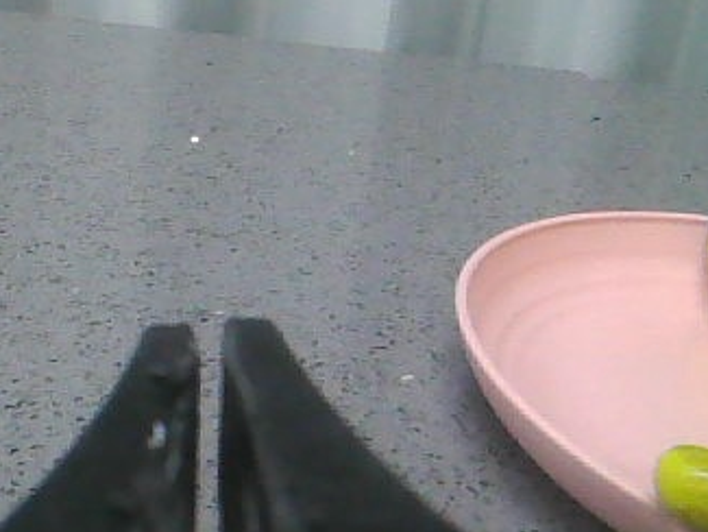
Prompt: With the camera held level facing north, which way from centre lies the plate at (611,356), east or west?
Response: East.

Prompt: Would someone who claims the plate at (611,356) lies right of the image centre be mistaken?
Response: No.

